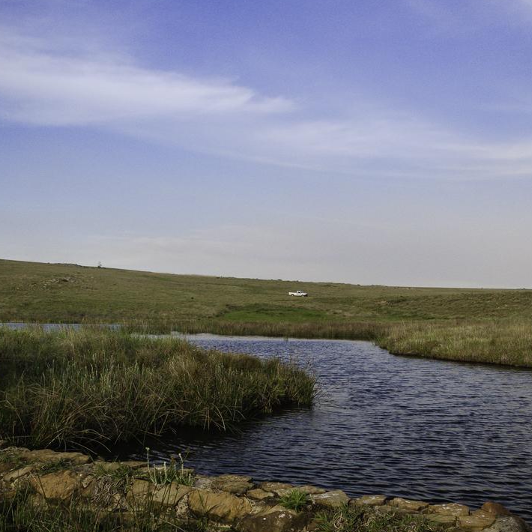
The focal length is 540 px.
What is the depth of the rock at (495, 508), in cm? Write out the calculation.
Edges: (483, 503), (507, 515)
True size ≈ 30.4 cm
Apparent size = √((507 − 483)² + (515 − 503)²) = 27 px
Distance from the camera = focal length × true size ÷ apparent size = 540 × 30.4 ÷ 27 = 608.0 cm
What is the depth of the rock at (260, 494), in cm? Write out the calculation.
Edges: (246, 495), (274, 493)
True size ≈ 34.7 cm
Apparent size = √((274 − 246)² + (495 − 493)²) = 28 px
Distance from the camera = focal length × true size ÷ apparent size = 540 × 34.7 ÷ 28 = 669.2 cm
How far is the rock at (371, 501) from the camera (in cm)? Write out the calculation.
Edges: (352, 500), (385, 500)
True size ≈ 39.4 cm
Apparent size = 385 − 352 = 33 px
Distance from the camera = focal length × true size ÷ apparent size = 540 × 39.4 ÷ 33 = 644.7 cm
